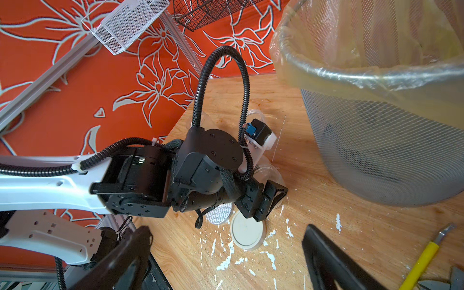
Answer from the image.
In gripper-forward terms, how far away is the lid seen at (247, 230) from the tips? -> 18.6 cm
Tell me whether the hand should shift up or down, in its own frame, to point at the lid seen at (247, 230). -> down
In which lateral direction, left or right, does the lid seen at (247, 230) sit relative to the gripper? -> right
